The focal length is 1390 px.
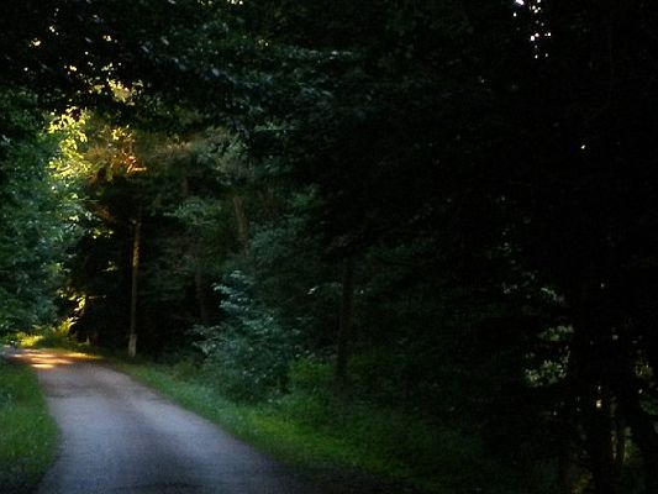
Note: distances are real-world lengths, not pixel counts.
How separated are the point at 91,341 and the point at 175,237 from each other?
19574mm

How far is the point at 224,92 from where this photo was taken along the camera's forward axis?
36.9ft

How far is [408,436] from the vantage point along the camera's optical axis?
19.4 metres

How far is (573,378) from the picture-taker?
35.1ft

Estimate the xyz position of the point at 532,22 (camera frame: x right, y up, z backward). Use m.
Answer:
(1.27, 1.41, -9.05)

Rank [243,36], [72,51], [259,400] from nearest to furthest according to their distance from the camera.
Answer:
[72,51] → [243,36] → [259,400]

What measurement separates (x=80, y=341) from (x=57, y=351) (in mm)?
4135

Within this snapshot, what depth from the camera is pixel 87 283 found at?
51.9 meters

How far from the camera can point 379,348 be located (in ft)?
67.8

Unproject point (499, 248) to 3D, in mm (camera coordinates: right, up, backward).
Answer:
(1207, -14, -10299)

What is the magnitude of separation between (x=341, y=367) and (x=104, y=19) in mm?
14763

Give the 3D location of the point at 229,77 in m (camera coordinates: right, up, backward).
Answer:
(-0.81, 1.37, -11.29)

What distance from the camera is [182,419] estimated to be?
24668 millimetres

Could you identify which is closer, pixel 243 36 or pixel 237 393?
pixel 243 36

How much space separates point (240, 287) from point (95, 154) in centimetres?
454

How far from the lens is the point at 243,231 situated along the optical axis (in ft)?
96.4

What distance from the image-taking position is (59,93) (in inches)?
426

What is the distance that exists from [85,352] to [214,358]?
2081 centimetres

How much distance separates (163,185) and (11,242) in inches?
623

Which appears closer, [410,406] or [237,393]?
[410,406]

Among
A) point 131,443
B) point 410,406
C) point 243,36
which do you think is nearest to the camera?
point 243,36

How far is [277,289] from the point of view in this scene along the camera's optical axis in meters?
27.7

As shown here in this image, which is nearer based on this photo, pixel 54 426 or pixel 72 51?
pixel 72 51
